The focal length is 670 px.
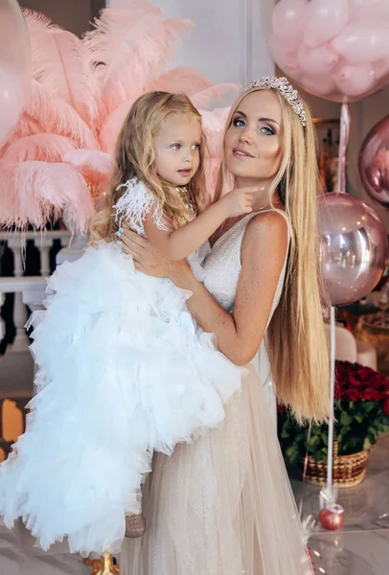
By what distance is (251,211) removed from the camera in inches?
67.8

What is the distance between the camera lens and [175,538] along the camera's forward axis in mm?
1672

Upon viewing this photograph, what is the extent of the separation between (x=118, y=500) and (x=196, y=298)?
1.66 ft

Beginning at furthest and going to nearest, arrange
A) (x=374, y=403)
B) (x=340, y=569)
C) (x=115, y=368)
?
(x=374, y=403)
(x=340, y=569)
(x=115, y=368)

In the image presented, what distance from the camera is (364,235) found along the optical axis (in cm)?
258

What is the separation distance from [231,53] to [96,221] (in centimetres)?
117

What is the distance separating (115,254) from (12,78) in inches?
24.5

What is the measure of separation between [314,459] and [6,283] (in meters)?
1.59

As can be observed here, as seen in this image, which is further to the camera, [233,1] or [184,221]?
[233,1]

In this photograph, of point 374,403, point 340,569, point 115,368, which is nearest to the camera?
point 115,368

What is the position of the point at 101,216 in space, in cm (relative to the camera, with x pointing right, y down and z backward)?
(-25, -19, -178)

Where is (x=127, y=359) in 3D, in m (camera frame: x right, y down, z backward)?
(-0.16, 0.17, -1.56)

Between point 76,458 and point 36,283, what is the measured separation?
4.36 ft

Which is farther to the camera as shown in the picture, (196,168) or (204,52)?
(204,52)

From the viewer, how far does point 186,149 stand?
1686 mm

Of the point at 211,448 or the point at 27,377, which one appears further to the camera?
the point at 27,377

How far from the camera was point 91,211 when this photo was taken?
209 cm

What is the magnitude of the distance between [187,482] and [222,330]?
1.31 feet

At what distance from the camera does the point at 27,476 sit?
161cm

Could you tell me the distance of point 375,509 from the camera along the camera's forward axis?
116 inches

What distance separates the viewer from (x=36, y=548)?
2.64m

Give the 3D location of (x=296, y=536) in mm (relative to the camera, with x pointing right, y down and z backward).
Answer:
(294, 716, -1931)

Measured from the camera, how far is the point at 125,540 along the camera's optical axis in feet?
6.12
